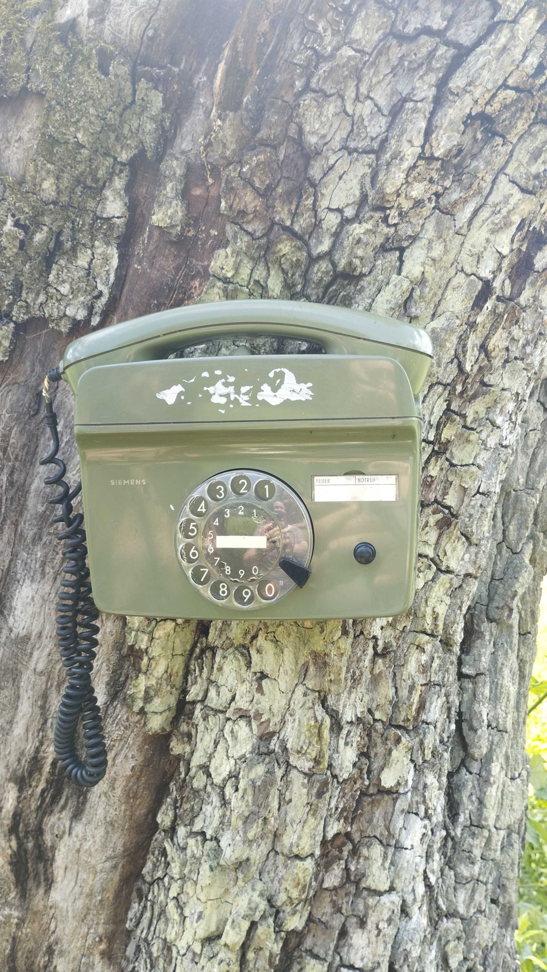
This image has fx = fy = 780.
I need the length of the white label card located at (355,488). (Unit: mm) About 49 mm.
How wide is the clear dial plate located at (242,537) from the gripper's point of view? (Unit: mm) About 80 mm.
Compute the depth of the white label card located at (355,488) in camera coordinates. (Unit: mm) About 442 mm.
Say the depth of the black coiled cord located at (75,628). (Unit: mm) About 516 mm.
The length of the black coiled cord located at (75,628) is what? (Unit: mm) About 280 mm.
